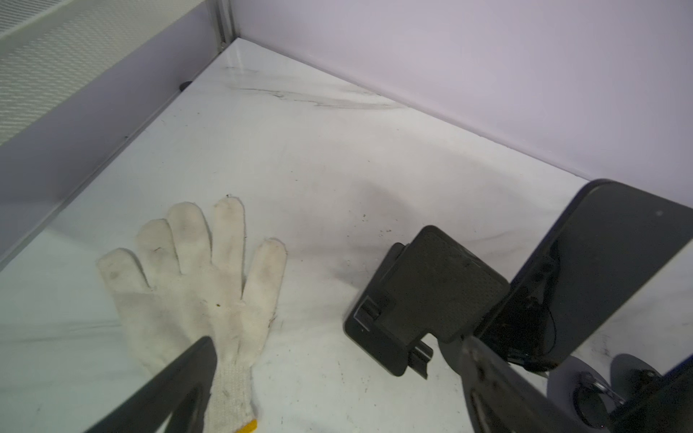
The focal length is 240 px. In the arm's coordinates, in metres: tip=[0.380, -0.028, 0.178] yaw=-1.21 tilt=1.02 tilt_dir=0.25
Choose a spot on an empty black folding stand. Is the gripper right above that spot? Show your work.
Empty black folding stand: pixel (423, 300)
Spot straight below the gripper: (312, 362)
Offset right in the image: about 0.076 m
Offset up in the image: about 0.037 m
Image right, in the arm's axes = (cos(yaw), sin(yaw)) = (cos(-1.21), sin(-1.21)) = (0.353, -0.936)
Image up, in the arm's axes = (-sin(yaw), cos(yaw)) = (0.936, 0.353)
Move = offset right * image right + offset up * image up = 0.076 * (0.353, -0.936) + 0.037 * (0.936, 0.353) = (0.061, -0.058) m
Goal = tip + move = (0.380, -0.028) + (0.061, -0.058) = (0.441, -0.086) m
Distance to move = sqrt(0.061^2 + (-0.058)^2) = 0.084 m
Lined up (within 0.02 m)? 0.084 >= 0.02, so no
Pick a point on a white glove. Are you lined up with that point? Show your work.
White glove: pixel (195, 270)
Spot straight below the gripper: (312, 362)
Offset right in the image: about -0.120 m
Offset up in the image: about 0.073 m
Image right, in the arm's axes = (cos(yaw), sin(yaw)) = (cos(-1.21), sin(-1.21)) = (0.353, -0.936)
Image up, in the arm's axes = (-sin(yaw), cos(yaw)) = (0.936, 0.353)
Move = offset right * image right + offset up * image up = -0.120 * (0.353, -0.936) + 0.073 * (0.936, 0.353) = (0.026, 0.138) m
Goal = tip + move = (0.380, -0.028) + (0.026, 0.138) = (0.406, 0.110) m
Distance to move = sqrt(0.026^2 + 0.138^2) = 0.140 m
Lined up (within 0.02 m)? 0.140 >= 0.02, so no
